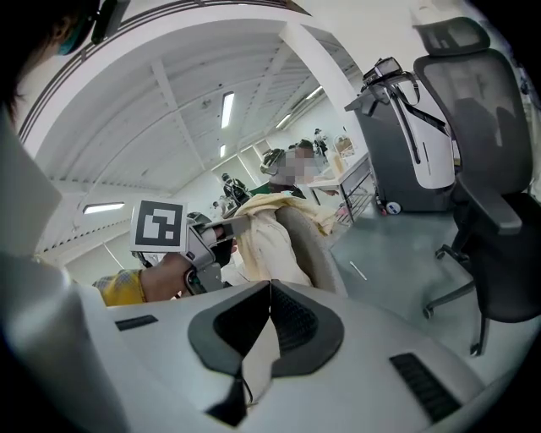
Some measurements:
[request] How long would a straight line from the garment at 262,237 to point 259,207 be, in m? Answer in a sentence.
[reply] A straight line from the garment at 262,237 to point 259,207 would be 0.06 metres long.
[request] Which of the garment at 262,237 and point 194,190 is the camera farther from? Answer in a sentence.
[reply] Seen from the camera, of the garment at 262,237 and point 194,190 the further one is point 194,190.
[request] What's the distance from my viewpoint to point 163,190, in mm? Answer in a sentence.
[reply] Point 163,190 appears at a camera distance of 3974 millimetres.
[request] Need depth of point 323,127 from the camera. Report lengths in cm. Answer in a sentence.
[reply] Looking through the camera, point 323,127 is about 438 centimetres away.
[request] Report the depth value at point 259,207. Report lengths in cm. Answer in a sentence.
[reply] Point 259,207 is at a depth of 25 centimetres.
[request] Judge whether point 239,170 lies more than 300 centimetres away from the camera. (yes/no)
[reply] Yes
